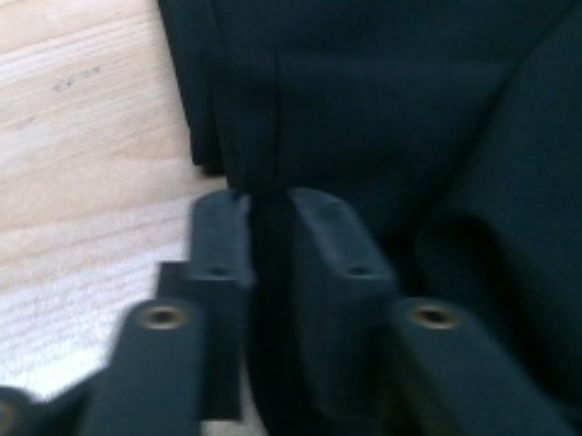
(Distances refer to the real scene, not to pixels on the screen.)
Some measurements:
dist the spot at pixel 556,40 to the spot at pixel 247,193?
Roughly 0.104 metres.
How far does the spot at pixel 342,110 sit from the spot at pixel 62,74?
Roughly 0.083 metres in a straight line.
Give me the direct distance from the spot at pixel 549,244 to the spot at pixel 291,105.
I get 0.063 metres.
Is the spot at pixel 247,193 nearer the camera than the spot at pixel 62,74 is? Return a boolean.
True
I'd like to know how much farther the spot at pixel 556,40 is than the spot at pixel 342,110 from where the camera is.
0.030 metres.
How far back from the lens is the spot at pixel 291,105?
The depth is 0.128 metres.
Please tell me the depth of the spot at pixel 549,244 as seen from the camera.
Depth: 0.118 metres.
